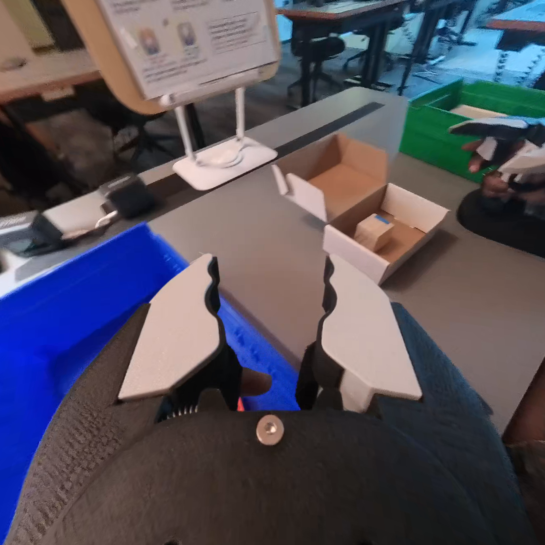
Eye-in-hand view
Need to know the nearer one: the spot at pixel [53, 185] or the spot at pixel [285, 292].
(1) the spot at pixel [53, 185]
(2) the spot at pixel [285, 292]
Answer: (2) the spot at pixel [285, 292]
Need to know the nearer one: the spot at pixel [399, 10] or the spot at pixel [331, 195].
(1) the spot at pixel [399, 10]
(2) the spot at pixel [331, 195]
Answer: (2) the spot at pixel [331, 195]
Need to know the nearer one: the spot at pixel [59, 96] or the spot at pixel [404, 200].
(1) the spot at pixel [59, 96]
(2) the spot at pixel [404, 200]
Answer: (2) the spot at pixel [404, 200]
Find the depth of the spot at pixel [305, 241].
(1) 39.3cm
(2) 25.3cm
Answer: (1) 39.3cm
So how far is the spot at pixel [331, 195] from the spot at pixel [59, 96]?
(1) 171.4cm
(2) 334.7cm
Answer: (1) 171.4cm
